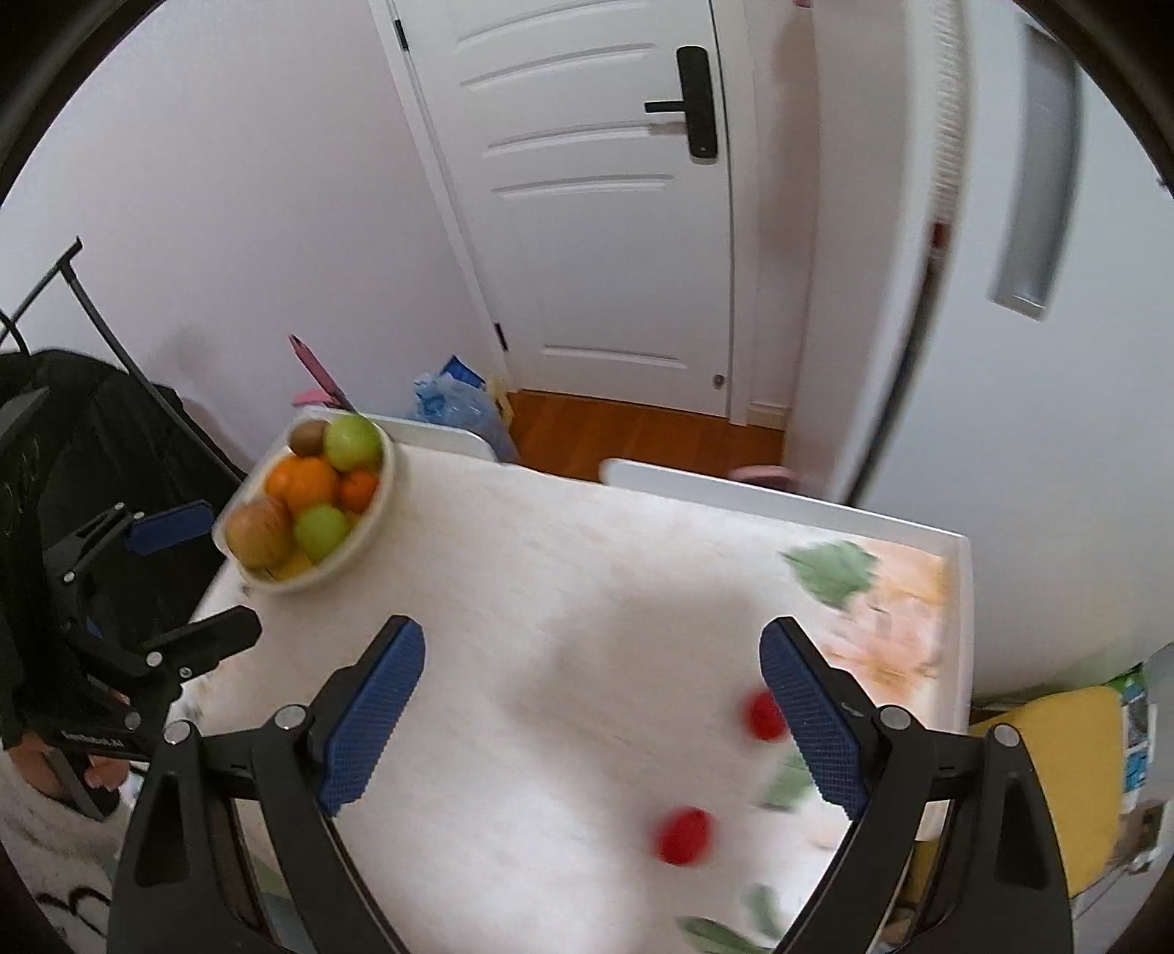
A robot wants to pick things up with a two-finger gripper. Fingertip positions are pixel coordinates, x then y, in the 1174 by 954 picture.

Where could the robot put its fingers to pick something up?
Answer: [[641, 829], [728, 839]]

